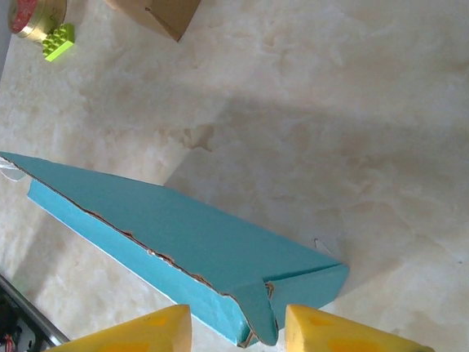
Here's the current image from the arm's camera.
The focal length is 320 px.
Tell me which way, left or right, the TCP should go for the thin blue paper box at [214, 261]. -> left
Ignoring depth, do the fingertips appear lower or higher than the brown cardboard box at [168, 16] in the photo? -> lower
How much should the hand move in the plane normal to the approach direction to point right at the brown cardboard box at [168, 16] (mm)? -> left: 69 mm; up: 99 mm
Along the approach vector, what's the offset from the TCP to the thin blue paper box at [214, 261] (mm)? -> around 43 mm
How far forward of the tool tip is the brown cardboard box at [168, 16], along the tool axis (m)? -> around 0.305 m
